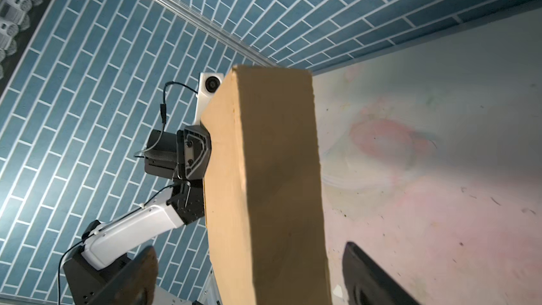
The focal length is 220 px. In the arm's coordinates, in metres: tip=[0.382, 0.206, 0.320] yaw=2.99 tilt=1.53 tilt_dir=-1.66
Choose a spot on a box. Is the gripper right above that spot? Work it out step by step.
Box: pixel (266, 196)
Spot straight below the gripper: (286, 270)
Offset right in the image ≈ 0.017 m (measured in the arm's xy plane; from this camera angle, the point appears left of the landing spot)
Offset up in the image ≈ 0.020 m
Image right, in the arm's axes = (cos(yaw), sin(yaw)) = (cos(2.99), sin(2.99)) = (-0.989, 0.151)
Image up, in the arm's axes = (-sin(yaw), cos(yaw)) = (-0.151, -0.989)
Move = offset right * image right + offset up * image up = 0.017 * (-0.989, 0.151) + 0.020 * (-0.151, -0.989) = (-0.020, -0.017) m
Goal = tip + move = (0.382, 0.206) + (-0.020, -0.017) = (0.362, 0.189) m
Length of the move = sqrt((-0.020)^2 + (-0.017)^2) = 0.026 m
Lined up (within 0.02 m)? 0.026 >= 0.02, so no
